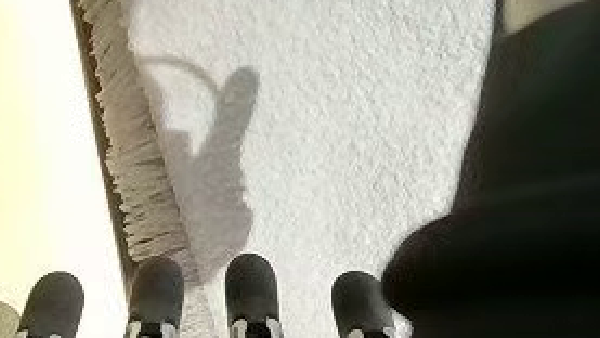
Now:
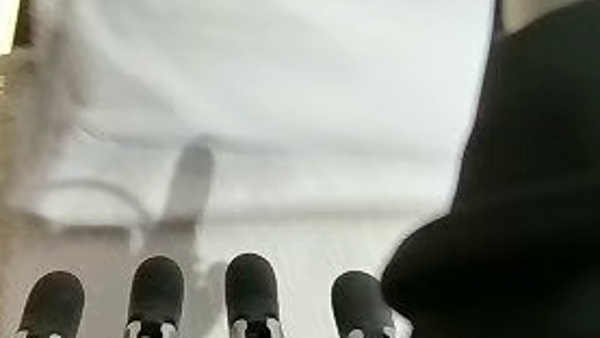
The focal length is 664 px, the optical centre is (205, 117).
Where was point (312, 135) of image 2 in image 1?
out of view
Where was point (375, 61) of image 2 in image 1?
out of view
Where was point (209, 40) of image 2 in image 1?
out of view
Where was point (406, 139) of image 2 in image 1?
out of view
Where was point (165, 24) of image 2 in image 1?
out of view
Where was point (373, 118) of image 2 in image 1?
out of view
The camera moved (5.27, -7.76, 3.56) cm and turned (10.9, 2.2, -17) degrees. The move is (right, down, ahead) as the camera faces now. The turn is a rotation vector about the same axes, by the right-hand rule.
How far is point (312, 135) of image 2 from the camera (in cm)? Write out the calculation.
Same point in image 1: out of view, so can't triangulate
Estimated depth ≈ 26.6 cm
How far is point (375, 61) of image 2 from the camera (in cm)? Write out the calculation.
Same point in image 1: out of view, so can't triangulate
Estimated depth ≈ 27.9 cm
